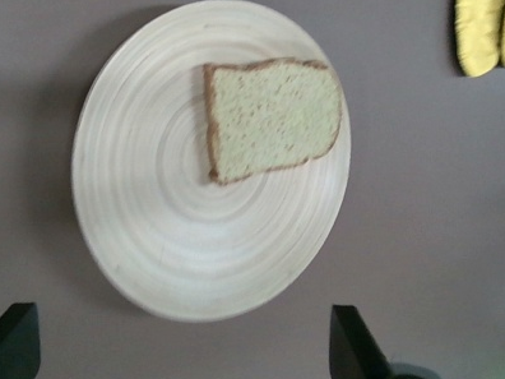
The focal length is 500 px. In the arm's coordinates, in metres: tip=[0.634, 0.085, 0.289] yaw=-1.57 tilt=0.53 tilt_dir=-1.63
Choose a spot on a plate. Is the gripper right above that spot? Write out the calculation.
Plate: pixel (162, 218)
Going straight down, the gripper lands at: (29, 189)
Gap right in the image ≈ 0.113 m
Gap up in the image ≈ -0.038 m
Image right, in the arm's axes = (cos(yaw), sin(yaw)) = (cos(-1.57), sin(-1.57)) = (0.001, -1.000)
Image up, in the arm's axes = (-sin(yaw), cos(yaw)) = (1.000, 0.001)
Move = gap right × image right + gap up × image up = 0.113 × (0.001, -1.000) + (-0.038) × (1.000, 0.001) = (-0.038, -0.113) m
Goal = tip + move = (0.634, 0.085) + (-0.038, -0.113) = (0.596, -0.028) m
Length of the move = √((-0.038)² + (-0.113)²) = 0.119 m
Lined up (within 0.02 m)? 0.119 ≥ 0.02, so no
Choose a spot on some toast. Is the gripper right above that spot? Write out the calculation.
Toast: pixel (270, 119)
Going straight down, the gripper lands at: (29, 189)
Gap right in the image ≈ 0.222 m
Gap up in the image ≈ 0.050 m
Image right, in the arm's axes = (cos(yaw), sin(yaw)) = (cos(-1.57), sin(-1.57)) = (0.001, -1.000)
Image up, in the arm's axes = (-sin(yaw), cos(yaw)) = (1.000, 0.001)
Move = gap right × image right + gap up × image up = 0.222 × (0.001, -1.000) + 0.050 × (1.000, 0.001) = (0.050, -0.222) m
Goal = tip + move = (0.634, 0.085) + (0.050, -0.222) = (0.684, -0.137) m
Length of the move = √(0.050² + (-0.222)²) = 0.228 m
Lined up (within 0.02 m)? 0.228 ≥ 0.02, so no
